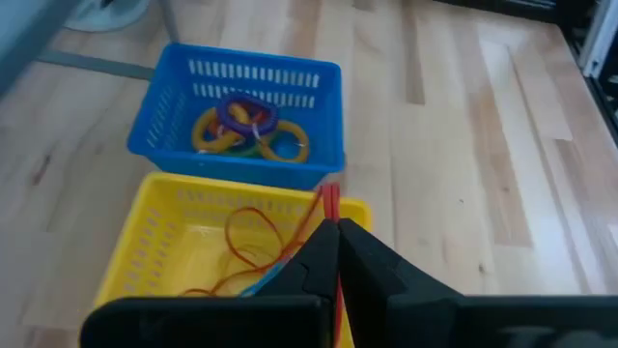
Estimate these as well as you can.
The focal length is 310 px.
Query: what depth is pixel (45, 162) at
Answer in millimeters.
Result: 260mm.
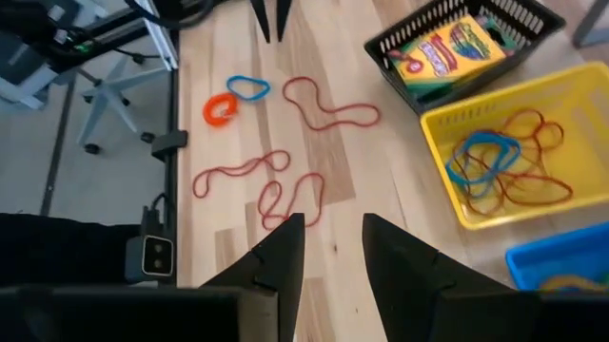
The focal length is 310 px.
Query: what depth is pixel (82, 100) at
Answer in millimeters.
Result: 2036mm.
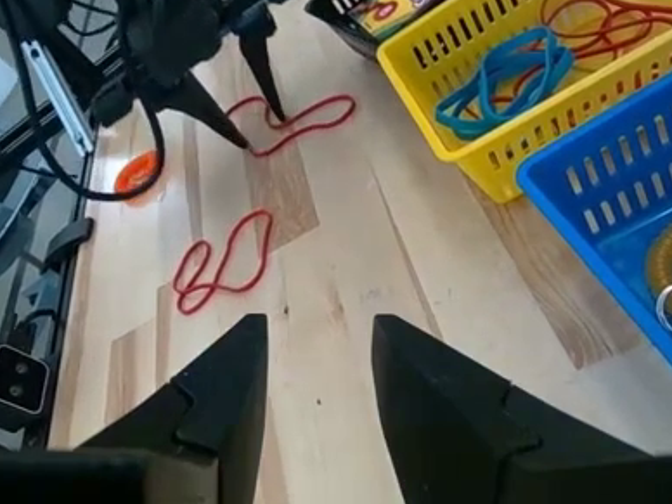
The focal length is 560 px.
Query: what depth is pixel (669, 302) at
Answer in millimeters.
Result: 222mm.
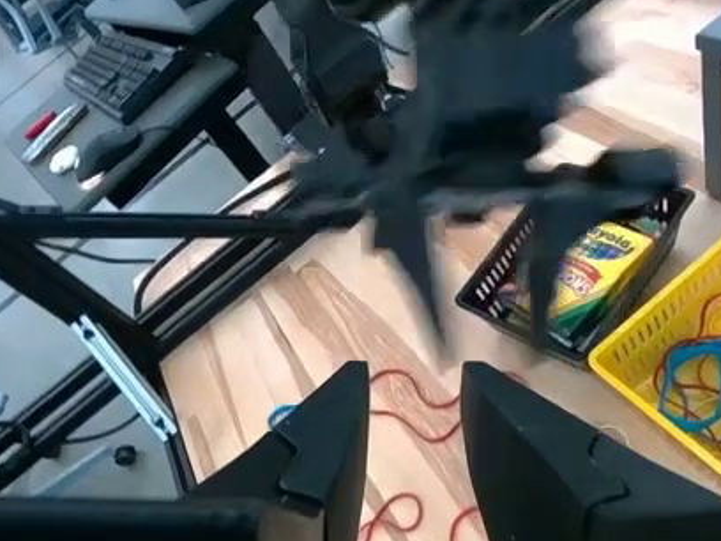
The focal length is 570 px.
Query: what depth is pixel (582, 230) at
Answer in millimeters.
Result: 263mm.
